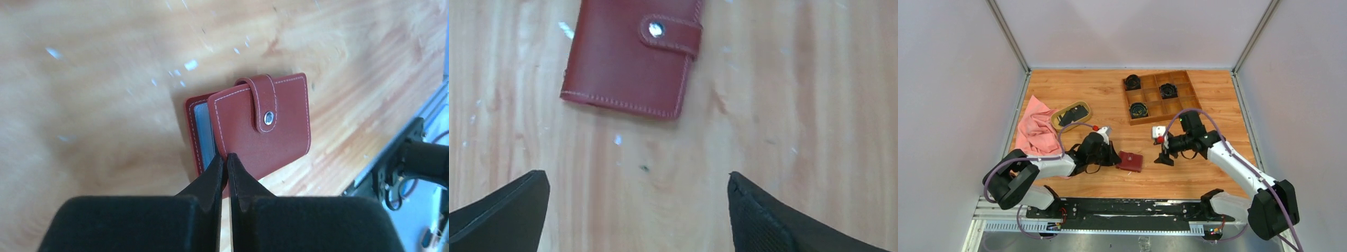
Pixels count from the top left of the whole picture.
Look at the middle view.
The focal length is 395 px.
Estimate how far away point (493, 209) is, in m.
0.104
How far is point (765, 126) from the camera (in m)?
0.267
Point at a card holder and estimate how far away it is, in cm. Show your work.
Pixel: (634, 39)
Edges: (577, 18), (700, 43)
Span in the image = √((700 − 577)² + (43 − 18)²) = 126 px
Actual span ≈ 7.8 cm
Distance from the camera = focal length × actual span ÷ span in the image = 395 × 7.8 ÷ 126 = 24.5 cm
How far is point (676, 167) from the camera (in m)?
0.260
